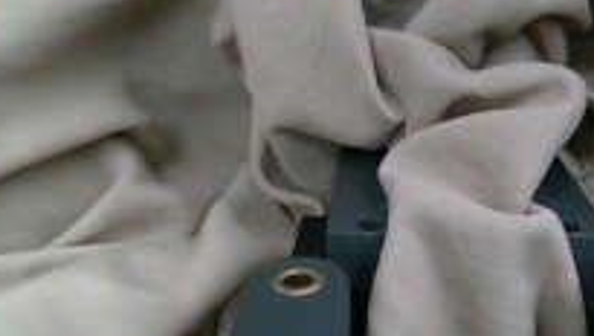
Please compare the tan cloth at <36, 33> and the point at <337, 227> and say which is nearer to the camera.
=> The point at <337, 227>
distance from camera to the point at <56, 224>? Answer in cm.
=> 14.5 centimetres
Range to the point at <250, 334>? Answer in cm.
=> 6.5 centimetres
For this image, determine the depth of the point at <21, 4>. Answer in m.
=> 0.141 metres
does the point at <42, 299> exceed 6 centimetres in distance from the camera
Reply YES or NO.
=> YES
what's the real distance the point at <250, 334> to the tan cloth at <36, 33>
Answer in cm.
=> 10.3 centimetres
